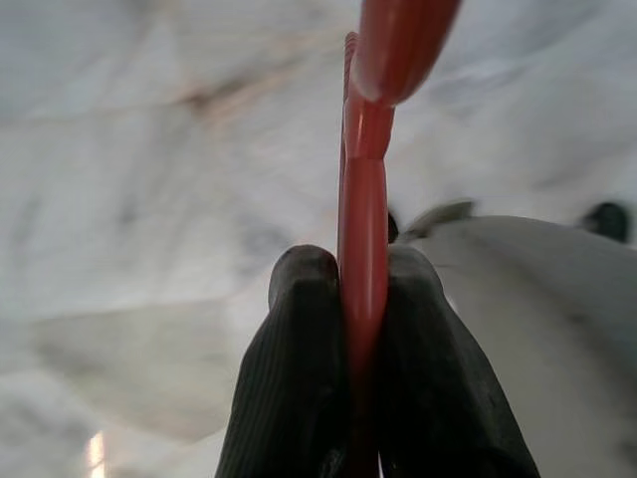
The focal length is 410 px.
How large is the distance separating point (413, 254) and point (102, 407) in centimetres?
93.2

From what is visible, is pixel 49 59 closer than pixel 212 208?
No

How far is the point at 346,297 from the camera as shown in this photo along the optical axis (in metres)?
0.067

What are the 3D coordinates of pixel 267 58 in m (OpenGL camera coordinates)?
(-0.076, 0.257, -0.595)

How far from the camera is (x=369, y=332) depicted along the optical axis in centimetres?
6.5

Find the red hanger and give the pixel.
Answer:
(363,189)

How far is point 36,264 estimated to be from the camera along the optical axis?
2.596ft

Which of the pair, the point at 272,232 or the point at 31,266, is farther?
the point at 31,266

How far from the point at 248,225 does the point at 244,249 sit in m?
0.040

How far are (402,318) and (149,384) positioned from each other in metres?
0.849

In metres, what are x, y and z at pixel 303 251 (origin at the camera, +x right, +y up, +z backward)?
(-0.003, -0.004, -0.087)

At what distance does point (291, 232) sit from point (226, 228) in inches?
4.12

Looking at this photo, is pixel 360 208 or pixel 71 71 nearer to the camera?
pixel 360 208

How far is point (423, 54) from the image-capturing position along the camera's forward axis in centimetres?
6.5

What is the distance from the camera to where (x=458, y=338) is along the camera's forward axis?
0.060 m

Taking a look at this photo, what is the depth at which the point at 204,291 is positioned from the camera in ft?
2.246

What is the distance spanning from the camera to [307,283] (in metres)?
0.071

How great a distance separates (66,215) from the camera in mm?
771
